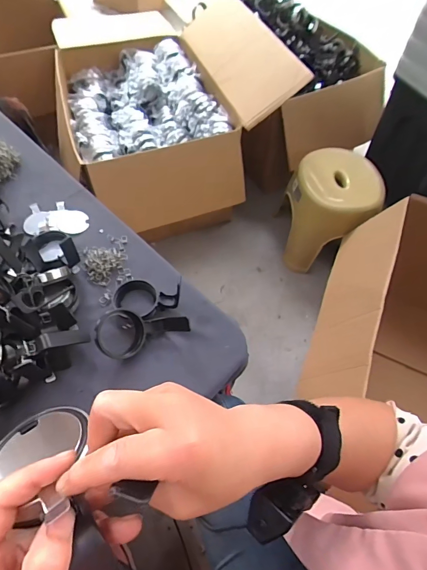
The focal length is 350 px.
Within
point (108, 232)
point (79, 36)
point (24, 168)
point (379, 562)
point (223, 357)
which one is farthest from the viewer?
point (79, 36)

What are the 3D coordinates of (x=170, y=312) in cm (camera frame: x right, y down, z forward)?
(-6.8, 4.4, 55.4)

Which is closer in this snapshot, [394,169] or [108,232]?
[108,232]

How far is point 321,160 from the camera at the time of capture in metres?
0.934

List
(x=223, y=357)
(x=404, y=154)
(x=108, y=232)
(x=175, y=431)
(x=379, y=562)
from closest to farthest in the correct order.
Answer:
(x=175, y=431), (x=379, y=562), (x=223, y=357), (x=108, y=232), (x=404, y=154)

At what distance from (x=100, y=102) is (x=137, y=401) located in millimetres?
1180

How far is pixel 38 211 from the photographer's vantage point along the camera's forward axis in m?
0.651

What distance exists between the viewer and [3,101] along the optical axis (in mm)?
938

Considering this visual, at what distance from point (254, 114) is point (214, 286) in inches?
19.08

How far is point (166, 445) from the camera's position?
187mm

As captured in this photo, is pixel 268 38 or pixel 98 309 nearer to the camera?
pixel 98 309

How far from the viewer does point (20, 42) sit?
54.29 inches

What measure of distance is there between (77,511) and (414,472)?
252 millimetres

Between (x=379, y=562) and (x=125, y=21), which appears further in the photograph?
(x=125, y=21)

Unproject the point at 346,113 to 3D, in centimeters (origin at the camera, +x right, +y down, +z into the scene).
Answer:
(37.5, -48.4, 99.8)

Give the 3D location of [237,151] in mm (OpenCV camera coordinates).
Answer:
(64, -355, 938)

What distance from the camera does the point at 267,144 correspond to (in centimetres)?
105.2

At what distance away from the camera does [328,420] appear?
27.7 centimetres

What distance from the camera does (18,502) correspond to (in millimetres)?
184

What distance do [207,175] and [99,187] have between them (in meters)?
0.305

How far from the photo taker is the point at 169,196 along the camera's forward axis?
1019 millimetres

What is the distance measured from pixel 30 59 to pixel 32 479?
4.258ft

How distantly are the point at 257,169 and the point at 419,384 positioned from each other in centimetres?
76.0
